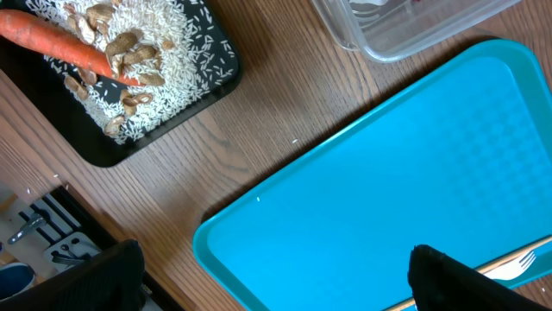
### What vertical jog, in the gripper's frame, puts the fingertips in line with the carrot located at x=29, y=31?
2.5 in up.

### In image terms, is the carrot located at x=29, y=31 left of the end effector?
Yep.

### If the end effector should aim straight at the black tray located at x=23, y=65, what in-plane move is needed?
9.8 in left, then 1.3 in up.

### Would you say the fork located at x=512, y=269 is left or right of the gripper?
Right.

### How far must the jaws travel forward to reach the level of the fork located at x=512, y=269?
7.2 in.

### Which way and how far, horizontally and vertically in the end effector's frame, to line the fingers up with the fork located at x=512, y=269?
11.7 in right, then 8.2 in down.

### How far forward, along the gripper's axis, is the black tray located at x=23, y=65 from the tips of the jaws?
8.4 in.

